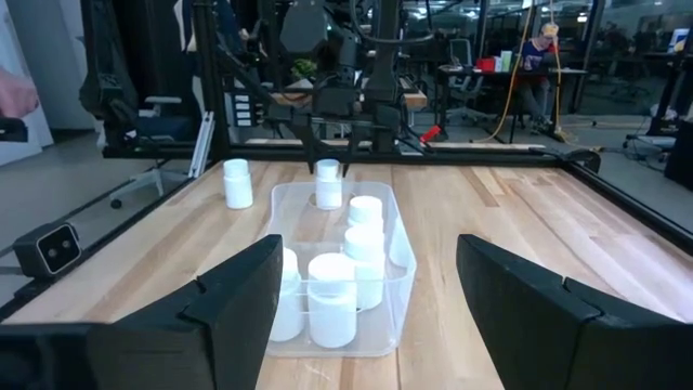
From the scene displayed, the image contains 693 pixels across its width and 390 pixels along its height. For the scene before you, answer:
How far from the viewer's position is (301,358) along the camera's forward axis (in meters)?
0.28

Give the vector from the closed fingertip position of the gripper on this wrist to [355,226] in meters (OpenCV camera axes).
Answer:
(-0.001, 0.009, 0.205)

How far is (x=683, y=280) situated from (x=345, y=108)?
422mm

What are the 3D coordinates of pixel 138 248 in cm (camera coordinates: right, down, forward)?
(-25.8, 6.6, 43.5)

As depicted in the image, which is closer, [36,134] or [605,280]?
[605,280]

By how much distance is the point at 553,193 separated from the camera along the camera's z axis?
587 millimetres

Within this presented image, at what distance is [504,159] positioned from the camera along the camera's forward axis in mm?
722

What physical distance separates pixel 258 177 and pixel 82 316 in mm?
383

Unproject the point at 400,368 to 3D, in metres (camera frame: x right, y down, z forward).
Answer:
(0.042, 0.134, 0.272)

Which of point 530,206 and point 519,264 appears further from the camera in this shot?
point 530,206

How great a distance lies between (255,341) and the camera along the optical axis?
0.08 metres

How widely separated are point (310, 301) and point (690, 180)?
10.809 ft

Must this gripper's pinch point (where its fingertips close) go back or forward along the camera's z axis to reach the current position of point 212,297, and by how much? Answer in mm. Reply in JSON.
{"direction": "back", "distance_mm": 43}

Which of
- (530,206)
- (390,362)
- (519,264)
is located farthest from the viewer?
(530,206)

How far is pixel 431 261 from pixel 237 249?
0.23 meters

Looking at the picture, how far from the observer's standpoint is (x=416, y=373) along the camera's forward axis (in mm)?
268

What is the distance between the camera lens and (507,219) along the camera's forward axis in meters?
0.51

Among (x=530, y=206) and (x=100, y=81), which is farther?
(x=100, y=81)

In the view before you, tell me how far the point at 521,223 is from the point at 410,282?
1.025 ft

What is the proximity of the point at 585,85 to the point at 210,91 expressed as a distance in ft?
13.54

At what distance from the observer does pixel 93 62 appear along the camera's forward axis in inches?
26.96

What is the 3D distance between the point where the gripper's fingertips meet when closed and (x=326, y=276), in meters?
0.16

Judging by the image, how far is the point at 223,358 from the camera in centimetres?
6.5

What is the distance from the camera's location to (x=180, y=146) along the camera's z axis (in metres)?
0.79

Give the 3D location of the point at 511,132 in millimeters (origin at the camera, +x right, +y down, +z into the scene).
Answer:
(1604, -609, 3381)

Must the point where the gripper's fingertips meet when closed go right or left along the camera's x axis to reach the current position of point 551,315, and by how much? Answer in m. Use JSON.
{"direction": "right", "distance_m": 0.029}

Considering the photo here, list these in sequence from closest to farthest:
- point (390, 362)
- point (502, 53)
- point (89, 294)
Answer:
point (390, 362), point (89, 294), point (502, 53)
